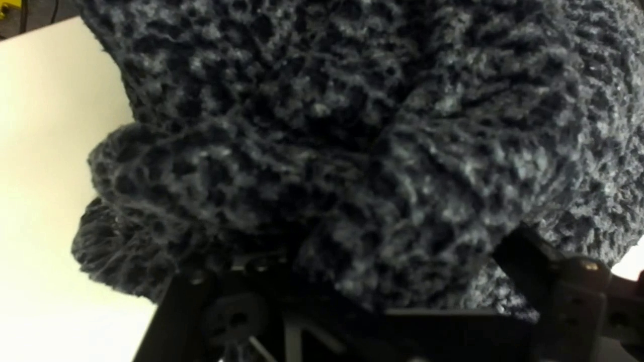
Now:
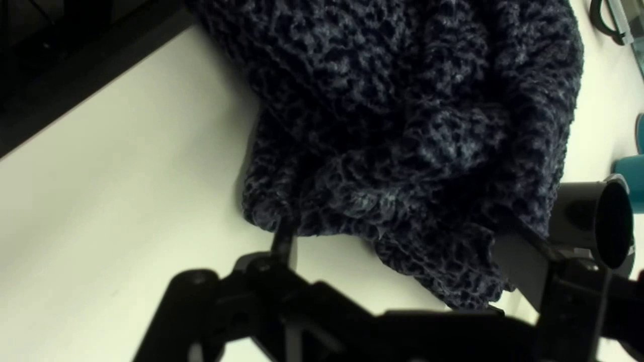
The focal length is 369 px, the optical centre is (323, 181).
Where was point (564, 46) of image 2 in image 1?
[530, 95]
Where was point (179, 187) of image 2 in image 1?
[17, 180]
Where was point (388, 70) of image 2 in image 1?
[244, 86]
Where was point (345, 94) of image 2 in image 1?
[158, 105]
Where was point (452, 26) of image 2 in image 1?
[354, 36]
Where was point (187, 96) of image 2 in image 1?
[68, 79]
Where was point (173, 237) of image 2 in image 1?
out of view
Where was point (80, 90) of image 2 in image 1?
out of view
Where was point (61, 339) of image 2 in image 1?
out of view
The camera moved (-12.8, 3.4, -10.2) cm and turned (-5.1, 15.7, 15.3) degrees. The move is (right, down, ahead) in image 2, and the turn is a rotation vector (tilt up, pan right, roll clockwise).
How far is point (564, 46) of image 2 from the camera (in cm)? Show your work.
Match in image 1: (530, 95)
Lens distortion: small
Without the rotation = (530, 95) rotated by (5.1, -15.7, -15.3) degrees = (386, 34)
Shift in x = 386 - 564 = -178 px
Pixels from centre = 386 - 323 = 63 px
Depth = (focal length * move right - pixels from centre * move ahead) / shift = (369 * (-12.8) - 63 * (-10.2)) / (-178) = (-4723.2 - (-642.6)) / (-178) = -4080.6 / (-178) = 22.9 cm
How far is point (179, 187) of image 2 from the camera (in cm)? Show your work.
Match in image 1: (17, 180)
Lens distortion: small
Without the rotation = (17, 180) rotated by (5.1, -15.7, -15.3) degrees = (-195, 266)
Shift in x = -195 - 179 = -374 px
Pixels from centre = -195 - 323 = -518 px
Depth = (focal length * move right - pixels from centre * move ahead) / shift = (369 * (-12.8) - (-518) * (-10.2)) / (-374) = (-4723.2 - 5283.6) / (-374) = -10006.8 / (-374) = 26.8 cm
